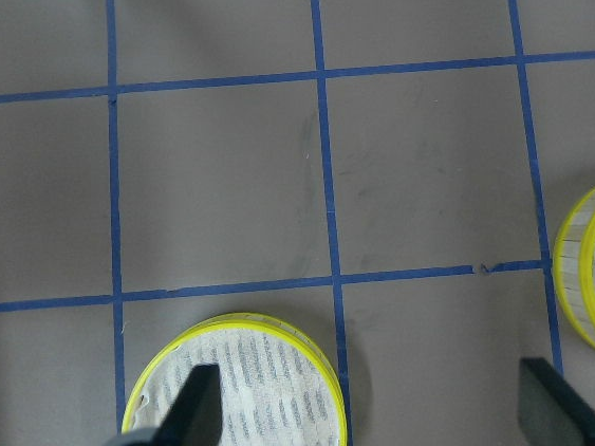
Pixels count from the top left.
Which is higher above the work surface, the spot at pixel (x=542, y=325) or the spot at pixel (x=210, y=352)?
the spot at pixel (x=210, y=352)
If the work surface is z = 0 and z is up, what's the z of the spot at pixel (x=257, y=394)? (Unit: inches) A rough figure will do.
1 inch
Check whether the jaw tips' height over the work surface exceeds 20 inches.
no
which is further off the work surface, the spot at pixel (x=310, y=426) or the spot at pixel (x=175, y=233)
the spot at pixel (x=310, y=426)
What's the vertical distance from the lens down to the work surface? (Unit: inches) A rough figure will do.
22 inches
